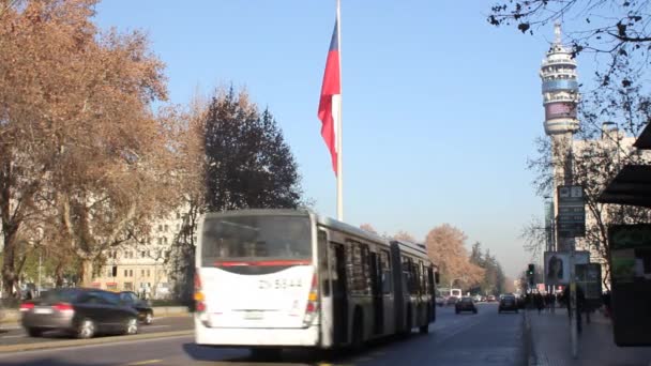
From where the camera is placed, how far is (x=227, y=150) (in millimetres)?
57344

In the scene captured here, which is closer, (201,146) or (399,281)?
(399,281)

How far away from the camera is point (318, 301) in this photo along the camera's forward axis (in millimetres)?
16156

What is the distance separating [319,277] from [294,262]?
571 mm

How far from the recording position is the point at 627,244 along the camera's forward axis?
46.0ft

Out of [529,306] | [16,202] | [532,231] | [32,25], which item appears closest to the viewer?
[32,25]

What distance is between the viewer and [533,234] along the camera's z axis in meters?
61.5

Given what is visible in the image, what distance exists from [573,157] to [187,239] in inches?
1238

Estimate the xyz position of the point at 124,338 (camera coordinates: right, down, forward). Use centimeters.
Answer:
(-586, 455, 2459)

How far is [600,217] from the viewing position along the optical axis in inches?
2121

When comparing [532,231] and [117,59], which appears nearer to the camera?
[117,59]

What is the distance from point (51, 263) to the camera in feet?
167

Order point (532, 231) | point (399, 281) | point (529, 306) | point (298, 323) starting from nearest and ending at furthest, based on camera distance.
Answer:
point (298, 323)
point (399, 281)
point (532, 231)
point (529, 306)

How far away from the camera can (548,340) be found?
24.5 m

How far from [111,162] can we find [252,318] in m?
30.6

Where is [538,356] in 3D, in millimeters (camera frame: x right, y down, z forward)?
(4595, 3761, 18219)

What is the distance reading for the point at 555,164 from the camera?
54.0m

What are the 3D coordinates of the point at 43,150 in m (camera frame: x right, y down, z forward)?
(-13.24, -1.53, 39.56)

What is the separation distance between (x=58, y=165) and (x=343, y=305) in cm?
2623

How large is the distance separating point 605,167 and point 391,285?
2762cm

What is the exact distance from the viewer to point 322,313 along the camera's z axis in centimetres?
1630

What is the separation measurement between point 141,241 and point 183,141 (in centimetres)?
667

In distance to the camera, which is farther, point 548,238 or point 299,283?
point 548,238
